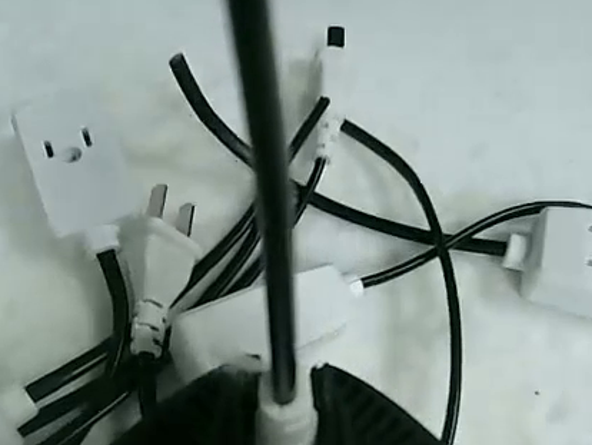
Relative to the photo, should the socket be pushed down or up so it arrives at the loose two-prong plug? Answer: down
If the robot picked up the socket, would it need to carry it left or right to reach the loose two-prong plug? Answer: right
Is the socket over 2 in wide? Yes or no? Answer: no
